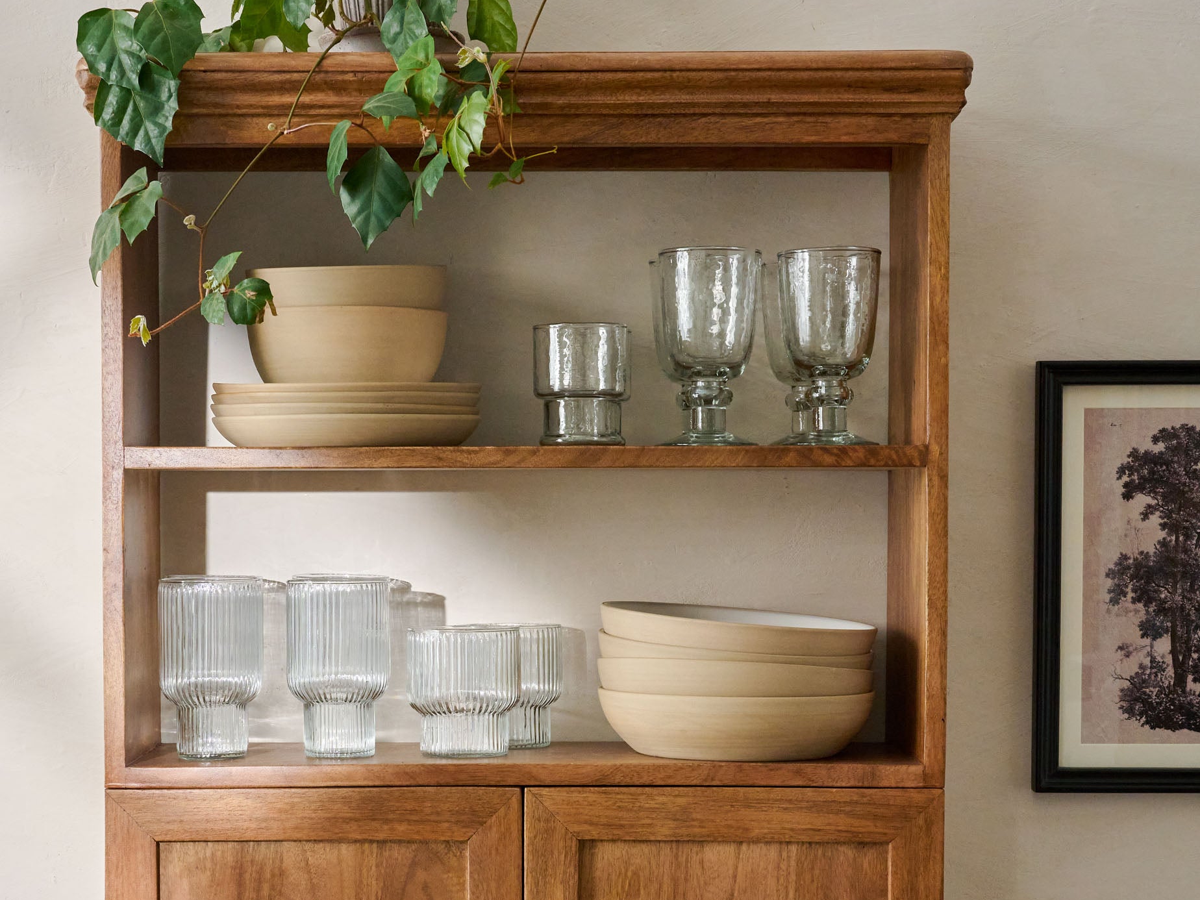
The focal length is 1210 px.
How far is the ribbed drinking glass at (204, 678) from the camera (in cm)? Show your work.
Opposite edges: (208, 575), (208, 759)
Physical size: about 20.7 cm
Size in pixels = 759 - 575 = 184 px
Distance = focal length * physical size / size in pixels = 1210 * 20.7 / 184 = 136.1 cm
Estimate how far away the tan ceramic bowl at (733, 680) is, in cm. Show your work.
Opposite edges: (598, 675), (872, 682)
Physical size: about 29.6 cm
Size in pixels = sqrt((872 - 598)^2 + (682 - 675)^2) = 274 px
Distance = focal length * physical size / size in pixels = 1210 * 29.6 / 274 = 130.7 cm
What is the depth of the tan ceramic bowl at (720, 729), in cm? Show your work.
Opposite edges: (602, 708), (870, 712)
Physical size: about 29.0 cm
Size in pixels = sqrt((870 - 602)^2 + (712 - 708)^2) = 268 px
Distance = focal length * physical size / size in pixels = 1210 * 29.0 / 268 = 130.9 cm
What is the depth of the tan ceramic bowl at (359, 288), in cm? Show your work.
Opposite edges: (248, 275), (445, 274)
Physical size: about 21.7 cm
Size in pixels = sqrt((445 - 248)^2 + (275 - 274)^2) = 197 px
Distance = focal length * physical size / size in pixels = 1210 * 21.7 / 197 = 133.3 cm
